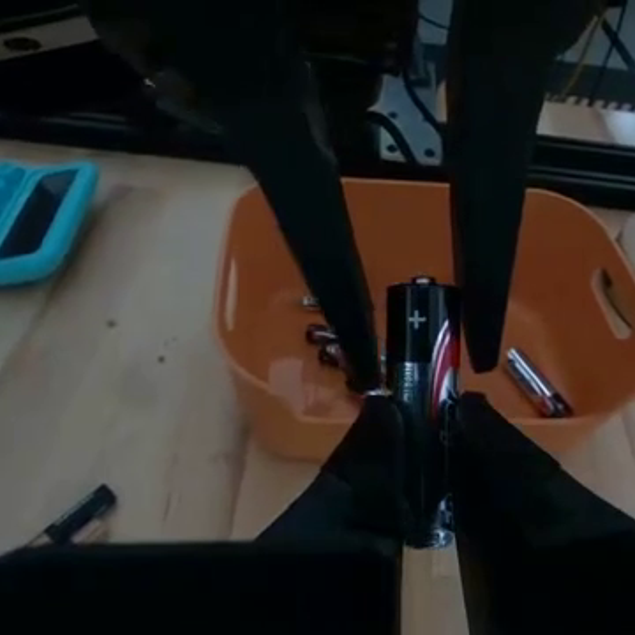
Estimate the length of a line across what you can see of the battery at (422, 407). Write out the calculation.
True size ≈ 4.8 cm
Endpoints: (422, 277), (422, 547)
Apparent size = 547 - 277 = 270 px
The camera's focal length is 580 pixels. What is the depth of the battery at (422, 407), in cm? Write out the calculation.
Distance from the camera = focal length * true size / apparent size = 580 * 4.8 / 270 = 10.3 cm
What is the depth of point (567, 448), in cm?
28.6
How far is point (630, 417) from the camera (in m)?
0.327
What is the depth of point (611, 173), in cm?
49.5
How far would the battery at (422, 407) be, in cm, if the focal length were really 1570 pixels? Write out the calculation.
Distance from the camera = focal length * true size / apparent size = 1570 * 4.8 / 270 = 27.9 cm
